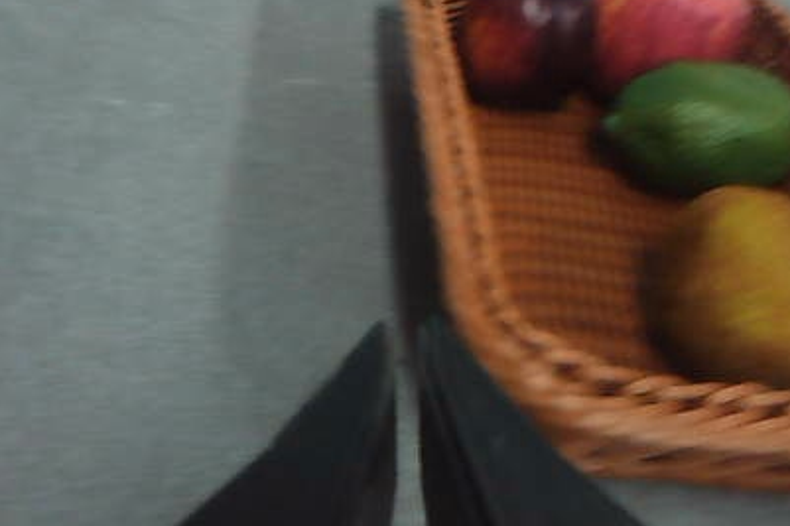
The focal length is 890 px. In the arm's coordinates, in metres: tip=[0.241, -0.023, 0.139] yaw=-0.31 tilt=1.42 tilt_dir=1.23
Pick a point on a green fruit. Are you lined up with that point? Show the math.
Green fruit: pixel (698, 127)
Where the gripper would land if lowered straight down: below the picture
Error right in the picture: about 0.126 m
Error up in the picture: about 0.213 m
Picture right, in the arm's axes = (cos(yaw), sin(yaw)) = (cos(-0.31), sin(-0.31)) = (0.952, -0.305)
Picture up, in the arm's axes = (-sin(yaw), cos(yaw)) = (0.305, 0.952)
Move = error right * picture right + error up * picture up = 0.126 * (0.952, -0.305) + 0.213 * (0.305, 0.952) = (0.185, 0.164) m
New position = tip + move = (0.241, -0.023) + (0.185, 0.164) = (0.426, 0.141) m
Distance to move = sqrt(0.185^2 + 0.164^2) = 0.247 m
Lined up (within 0.02 m)? 0.247 >= 0.02, so no
